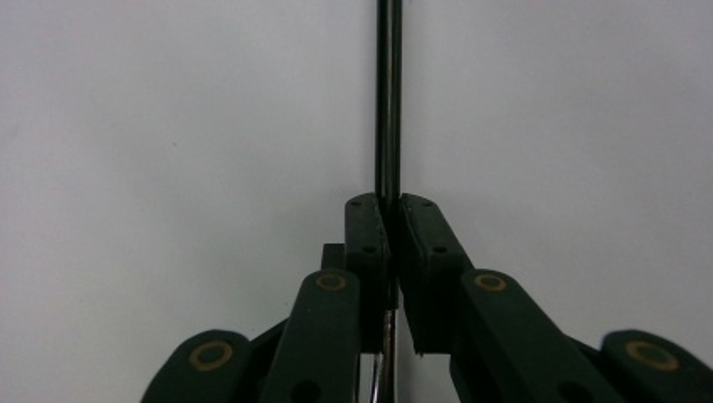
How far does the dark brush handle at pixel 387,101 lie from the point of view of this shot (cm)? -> 9.2
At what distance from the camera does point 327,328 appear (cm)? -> 5.8
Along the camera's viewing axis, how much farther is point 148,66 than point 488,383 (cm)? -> 5.3
